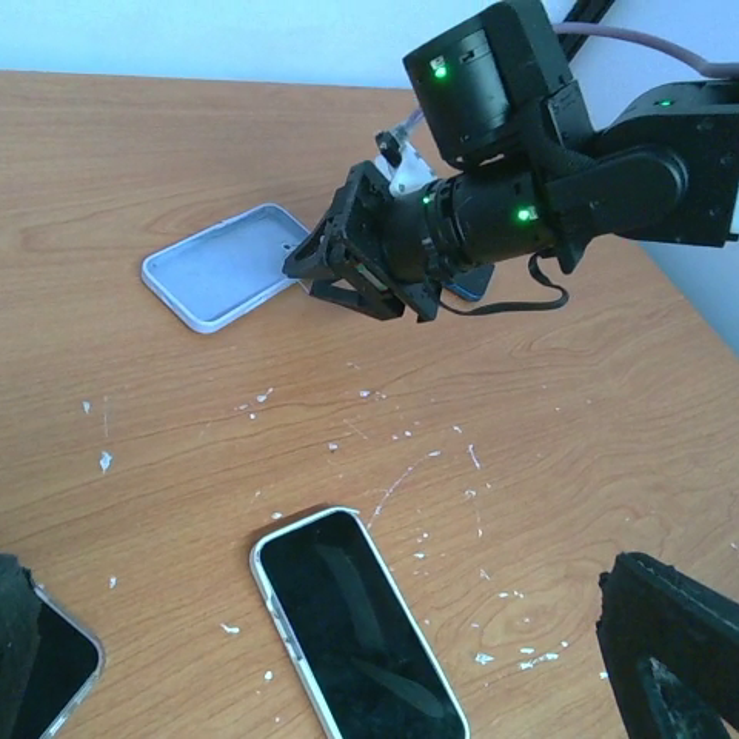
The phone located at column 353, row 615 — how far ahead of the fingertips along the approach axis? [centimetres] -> 18.3
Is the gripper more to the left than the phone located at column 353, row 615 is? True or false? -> True
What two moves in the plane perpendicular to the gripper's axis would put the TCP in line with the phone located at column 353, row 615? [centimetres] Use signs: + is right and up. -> 2.2, -19.9
